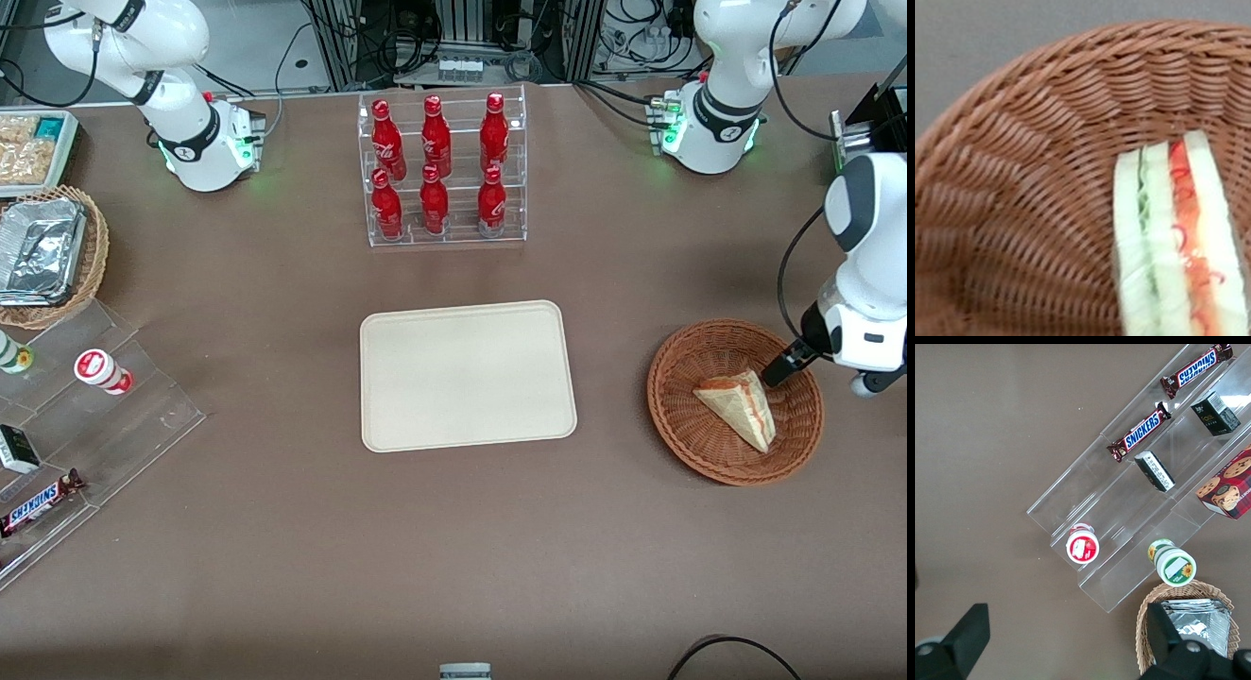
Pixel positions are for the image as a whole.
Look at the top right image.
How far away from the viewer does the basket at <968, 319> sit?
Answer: 33.2cm
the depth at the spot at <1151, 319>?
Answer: 24.2cm
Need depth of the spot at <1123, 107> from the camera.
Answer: 32.0cm
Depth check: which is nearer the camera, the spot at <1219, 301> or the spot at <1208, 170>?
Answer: the spot at <1219, 301>
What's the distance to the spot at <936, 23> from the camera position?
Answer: 34.7cm
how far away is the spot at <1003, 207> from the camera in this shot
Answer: 33.2cm
